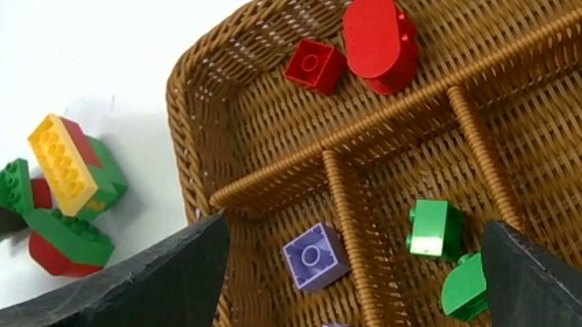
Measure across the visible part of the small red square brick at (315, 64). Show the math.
Physical span ≈ 3.9 cm
Edges: (294, 54), (340, 77)
Apparent span = √((340 - 294)² + (77 - 54)²) = 51 px
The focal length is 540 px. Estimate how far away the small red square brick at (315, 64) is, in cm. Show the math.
Distance from the camera = focal length × physical span / apparent span = 540 × 3.9 / 51 = 41.3 cm
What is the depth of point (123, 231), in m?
0.453
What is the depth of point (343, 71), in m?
0.395
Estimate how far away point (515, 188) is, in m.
0.322
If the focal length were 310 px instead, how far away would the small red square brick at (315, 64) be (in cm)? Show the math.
Distance from the camera = focal length × physical span / apparent span = 310 × 3.9 / 51 = 23.7 cm
